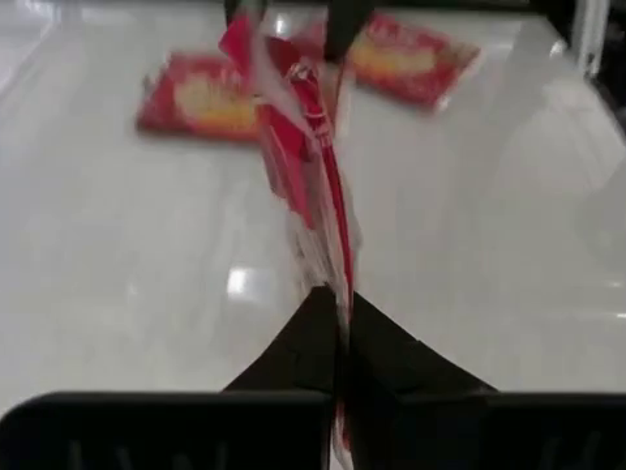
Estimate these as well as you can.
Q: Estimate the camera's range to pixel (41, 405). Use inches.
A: Around 1.3 inches.
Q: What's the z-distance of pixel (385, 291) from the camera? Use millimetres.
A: Depth: 267 millimetres.
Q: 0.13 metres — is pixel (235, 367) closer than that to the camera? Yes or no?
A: no
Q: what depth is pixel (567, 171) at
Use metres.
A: Maybe 0.342 metres.
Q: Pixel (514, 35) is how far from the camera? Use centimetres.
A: Maybe 47.7 centimetres.
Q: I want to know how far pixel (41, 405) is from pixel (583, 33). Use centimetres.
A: Around 54.3 centimetres, point to point.
